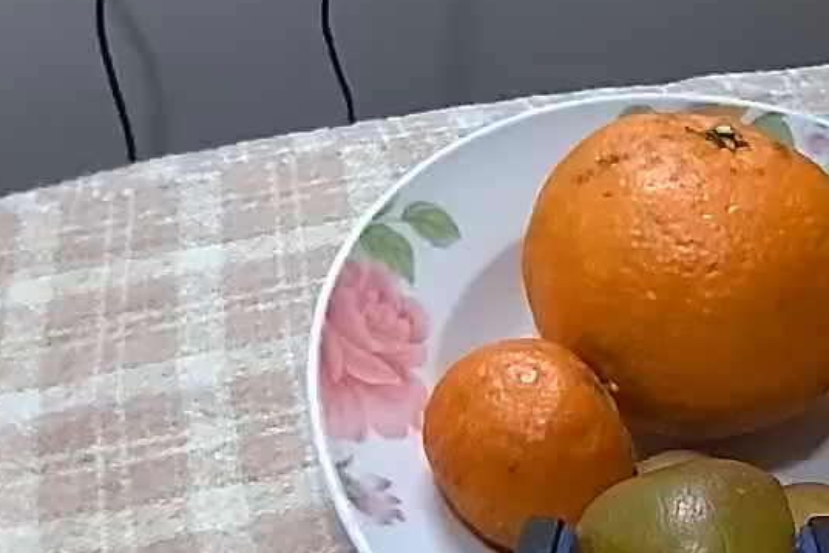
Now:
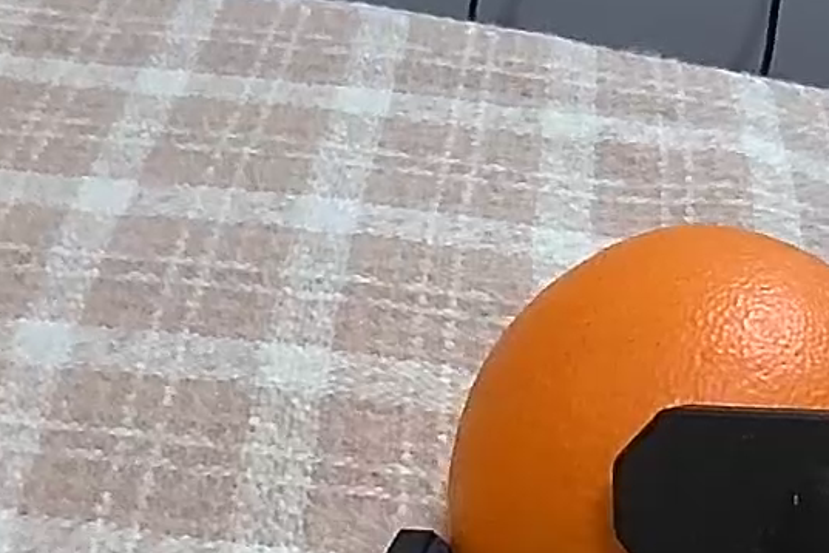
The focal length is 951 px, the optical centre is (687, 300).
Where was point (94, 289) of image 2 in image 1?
out of view
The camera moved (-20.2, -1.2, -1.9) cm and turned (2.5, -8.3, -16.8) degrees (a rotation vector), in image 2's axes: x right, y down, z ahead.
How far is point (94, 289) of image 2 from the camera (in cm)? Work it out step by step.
Match in image 1: out of view, so can't triangulate
Estimated depth ≈ 15.2 cm
